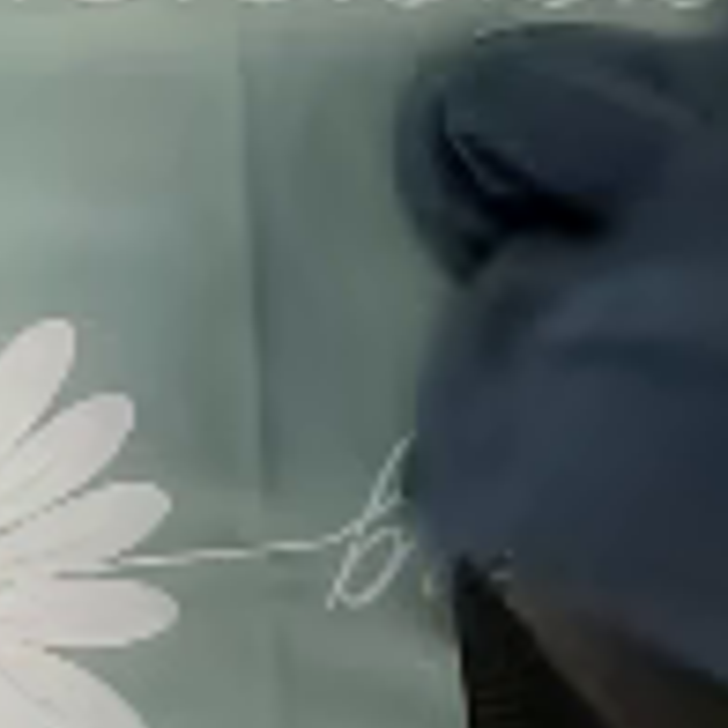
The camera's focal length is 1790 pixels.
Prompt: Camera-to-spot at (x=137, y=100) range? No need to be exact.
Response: 34 centimetres

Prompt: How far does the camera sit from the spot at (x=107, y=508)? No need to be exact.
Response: 34 centimetres

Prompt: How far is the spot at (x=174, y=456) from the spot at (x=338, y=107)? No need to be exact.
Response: 8 centimetres

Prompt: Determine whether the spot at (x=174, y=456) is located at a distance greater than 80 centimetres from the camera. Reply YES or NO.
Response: NO

